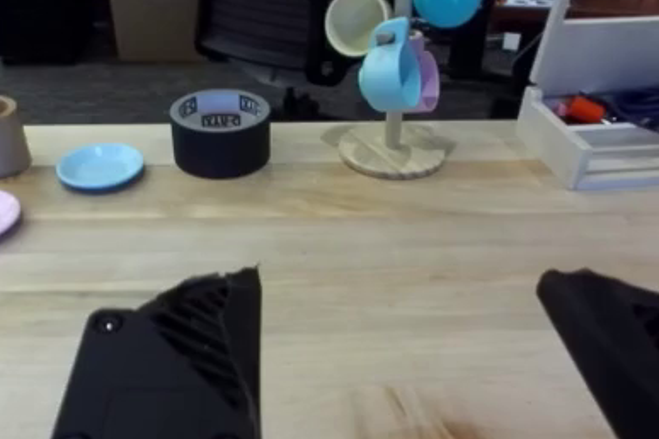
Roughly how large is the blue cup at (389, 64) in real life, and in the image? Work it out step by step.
Real span ≈ 7.3 cm
Edges: (389, 21), (389, 111)
Apparent span = 111 − 21 = 90 px
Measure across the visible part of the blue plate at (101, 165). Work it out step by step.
Real span ≈ 7.9 cm
Edges: (57, 166), (142, 166)
Apparent span = 142 − 57 = 85 px
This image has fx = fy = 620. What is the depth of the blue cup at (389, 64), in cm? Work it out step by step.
Depth = focal length × real span ÷ apparent span = 620 × 7.3 ÷ 90 = 50.3 cm
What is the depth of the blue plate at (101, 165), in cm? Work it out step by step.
Depth = focal length × real span ÷ apparent span = 620 × 7.9 ÷ 85 = 57.6 cm
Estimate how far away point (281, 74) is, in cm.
179.2
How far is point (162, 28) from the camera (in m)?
2.954
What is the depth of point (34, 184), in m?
0.567
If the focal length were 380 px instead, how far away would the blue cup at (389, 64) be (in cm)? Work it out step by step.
Depth = focal length × real span ÷ apparent span = 380 × 7.3 ÷ 90 = 30.8 cm
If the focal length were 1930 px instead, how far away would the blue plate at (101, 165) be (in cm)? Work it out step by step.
Depth = focal length × real span ÷ apparent span = 1930 × 7.9 ÷ 85 = 179.4 cm
